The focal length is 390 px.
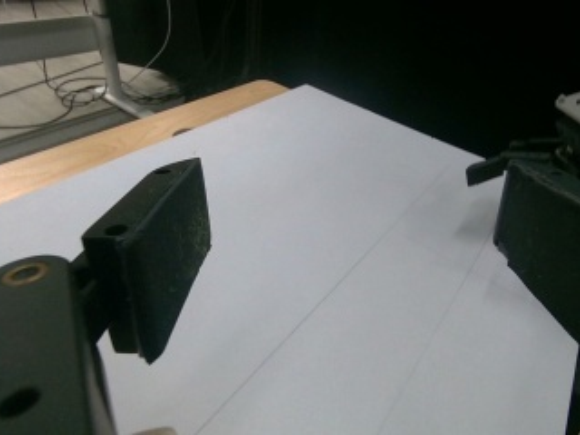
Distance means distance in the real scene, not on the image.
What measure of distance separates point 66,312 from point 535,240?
9.5 centimetres

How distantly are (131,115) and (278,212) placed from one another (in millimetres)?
1768

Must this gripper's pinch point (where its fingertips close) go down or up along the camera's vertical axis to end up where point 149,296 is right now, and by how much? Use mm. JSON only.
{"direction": "down", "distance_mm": 20}

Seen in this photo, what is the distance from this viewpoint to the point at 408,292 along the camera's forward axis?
0.353 metres

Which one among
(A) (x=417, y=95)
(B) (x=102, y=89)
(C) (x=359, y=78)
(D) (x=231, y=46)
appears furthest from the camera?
(B) (x=102, y=89)

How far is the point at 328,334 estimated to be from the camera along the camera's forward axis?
312mm

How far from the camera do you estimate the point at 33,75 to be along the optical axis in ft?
7.219

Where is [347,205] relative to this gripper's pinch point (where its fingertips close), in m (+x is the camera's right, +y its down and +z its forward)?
(0.051, -0.009, 0.340)

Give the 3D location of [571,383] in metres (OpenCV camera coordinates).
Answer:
(0.225, 0.133, 0.292)

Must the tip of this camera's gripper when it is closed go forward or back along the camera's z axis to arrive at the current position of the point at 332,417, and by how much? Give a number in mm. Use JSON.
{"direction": "forward", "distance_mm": 155}

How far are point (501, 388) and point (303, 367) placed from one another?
0.499ft

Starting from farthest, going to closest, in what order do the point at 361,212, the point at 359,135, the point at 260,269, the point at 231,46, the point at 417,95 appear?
the point at 231,46 > the point at 417,95 > the point at 359,135 > the point at 361,212 > the point at 260,269

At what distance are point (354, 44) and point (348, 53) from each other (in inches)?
1.60

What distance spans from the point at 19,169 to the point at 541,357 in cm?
57.3

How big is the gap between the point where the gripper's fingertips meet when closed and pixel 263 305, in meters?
0.238

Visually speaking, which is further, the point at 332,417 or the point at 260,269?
the point at 260,269

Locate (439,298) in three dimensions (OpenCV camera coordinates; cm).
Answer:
(13.8, 7.4, 35.1)

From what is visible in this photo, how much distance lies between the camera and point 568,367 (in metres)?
0.303

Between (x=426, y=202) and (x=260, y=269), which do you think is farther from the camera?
(x=426, y=202)

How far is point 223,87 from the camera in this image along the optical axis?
74.00 inches

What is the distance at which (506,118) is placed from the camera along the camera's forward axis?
1.062 m

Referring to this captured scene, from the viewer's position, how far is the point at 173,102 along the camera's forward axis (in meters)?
2.083

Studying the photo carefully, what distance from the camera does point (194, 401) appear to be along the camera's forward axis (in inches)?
10.38

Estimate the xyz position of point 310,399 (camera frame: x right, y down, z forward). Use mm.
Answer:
(15, 125, 270)

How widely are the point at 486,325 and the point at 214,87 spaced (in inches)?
72.84

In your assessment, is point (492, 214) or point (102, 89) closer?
point (492, 214)

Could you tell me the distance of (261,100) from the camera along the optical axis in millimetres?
692
